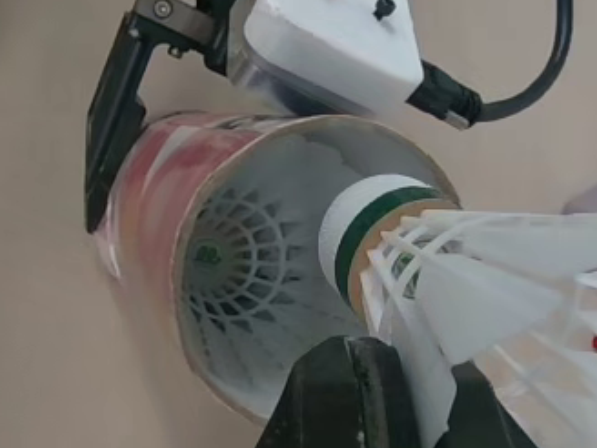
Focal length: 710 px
Q: Camera distance of point (346, 213), in mm?
A: 135 mm
Q: which is deeper point (386, 255) or point (84, 439)
A: point (84, 439)
Q: Depth to point (534, 396), please. [mm]
A: 96 mm
Q: How far apart are point (386, 255) and point (534, 396) in real space, point to point, in mm?
A: 29 mm
Q: Which is at less depth: point (28, 268) or point (350, 239)?
A: point (350, 239)
Q: From this vantage point, how far off is point (394, 323), in mm?
A: 88 mm
